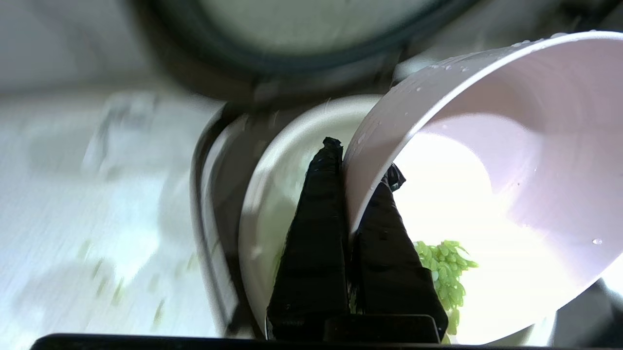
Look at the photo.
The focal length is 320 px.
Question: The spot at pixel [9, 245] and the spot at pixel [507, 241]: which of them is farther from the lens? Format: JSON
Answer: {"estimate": "spot at pixel [9, 245]"}

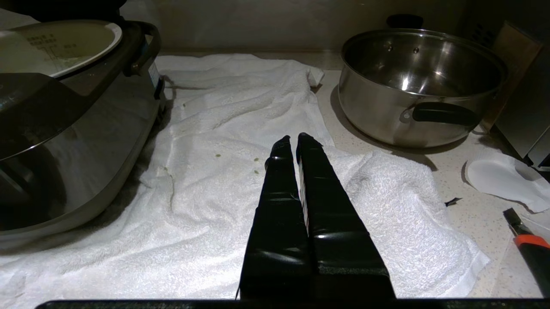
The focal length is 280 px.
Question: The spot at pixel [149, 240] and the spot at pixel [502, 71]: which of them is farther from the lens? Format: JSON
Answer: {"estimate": "spot at pixel [502, 71]"}

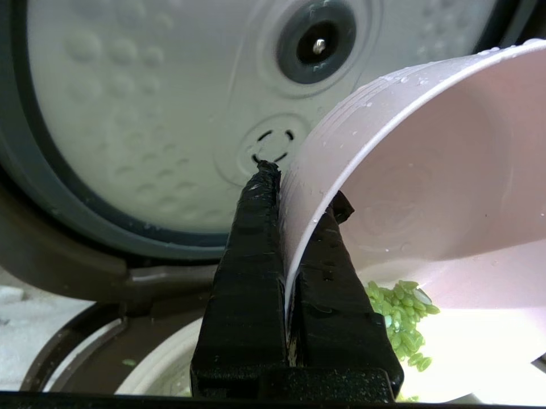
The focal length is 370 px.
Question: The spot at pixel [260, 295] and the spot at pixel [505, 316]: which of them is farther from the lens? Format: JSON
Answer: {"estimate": "spot at pixel [505, 316]"}

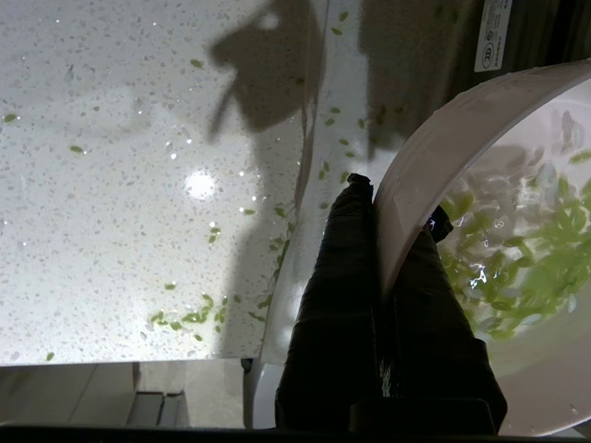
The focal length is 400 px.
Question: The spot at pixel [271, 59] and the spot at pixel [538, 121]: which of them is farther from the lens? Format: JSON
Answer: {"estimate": "spot at pixel [271, 59]"}

